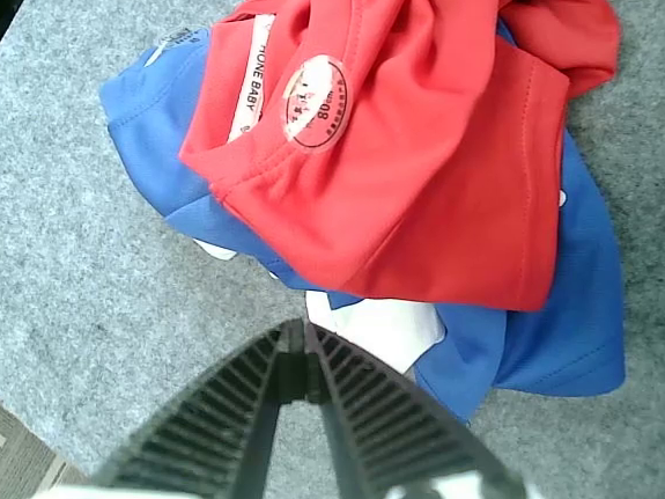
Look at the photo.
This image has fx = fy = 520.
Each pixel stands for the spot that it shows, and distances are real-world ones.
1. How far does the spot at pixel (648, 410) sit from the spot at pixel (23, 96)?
40.1 centimeters.
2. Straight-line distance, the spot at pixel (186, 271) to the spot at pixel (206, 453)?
23.4 centimeters.
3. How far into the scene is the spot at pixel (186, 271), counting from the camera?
30.9 centimeters.
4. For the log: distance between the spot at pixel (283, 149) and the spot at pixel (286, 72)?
3.3 centimeters.
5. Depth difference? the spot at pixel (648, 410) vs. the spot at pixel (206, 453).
16.9 centimeters.
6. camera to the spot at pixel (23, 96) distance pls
33.5 centimeters.
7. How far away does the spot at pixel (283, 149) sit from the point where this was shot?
18.8 centimeters.
